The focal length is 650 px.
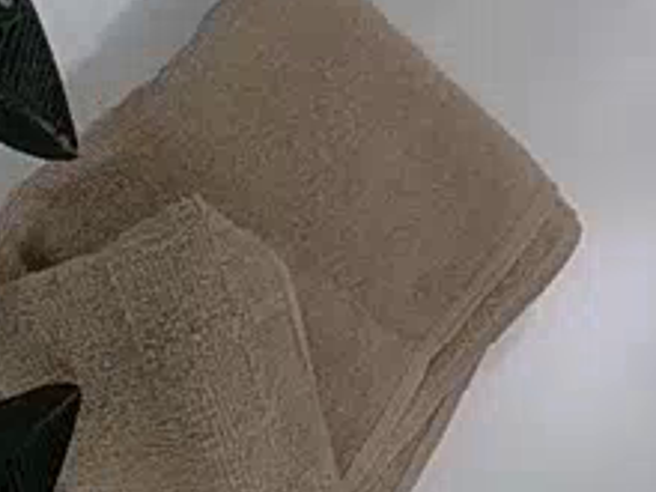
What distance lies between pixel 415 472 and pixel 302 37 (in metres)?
0.183

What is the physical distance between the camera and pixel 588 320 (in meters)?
0.323

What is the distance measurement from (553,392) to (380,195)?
0.133m

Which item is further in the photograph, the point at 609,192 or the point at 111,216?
the point at 609,192

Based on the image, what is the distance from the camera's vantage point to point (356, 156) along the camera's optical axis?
0.263 metres

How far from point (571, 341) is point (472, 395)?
2.49 inches

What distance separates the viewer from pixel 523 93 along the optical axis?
326mm

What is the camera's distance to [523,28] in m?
0.332

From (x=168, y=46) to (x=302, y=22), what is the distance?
0.054 meters

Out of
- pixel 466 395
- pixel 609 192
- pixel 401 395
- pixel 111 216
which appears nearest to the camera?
pixel 111 216

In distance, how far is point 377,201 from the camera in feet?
0.864

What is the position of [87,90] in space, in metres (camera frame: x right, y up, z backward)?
(-0.090, 0.058, -0.243)

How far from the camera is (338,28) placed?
26.5cm

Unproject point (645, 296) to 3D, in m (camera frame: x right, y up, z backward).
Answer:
(0.166, -0.027, -0.340)

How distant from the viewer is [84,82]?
243 mm

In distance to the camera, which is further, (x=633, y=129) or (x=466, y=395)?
(x=633, y=129)

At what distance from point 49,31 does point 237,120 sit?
0.252 ft

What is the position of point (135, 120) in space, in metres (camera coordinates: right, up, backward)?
(-0.069, 0.045, -0.233)

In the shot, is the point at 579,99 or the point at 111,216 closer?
the point at 111,216

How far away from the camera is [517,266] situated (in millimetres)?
275

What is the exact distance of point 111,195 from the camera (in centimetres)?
22.7

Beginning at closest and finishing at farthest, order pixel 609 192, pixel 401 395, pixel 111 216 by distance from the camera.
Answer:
pixel 111 216 → pixel 401 395 → pixel 609 192

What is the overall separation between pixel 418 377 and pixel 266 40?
5.76 inches
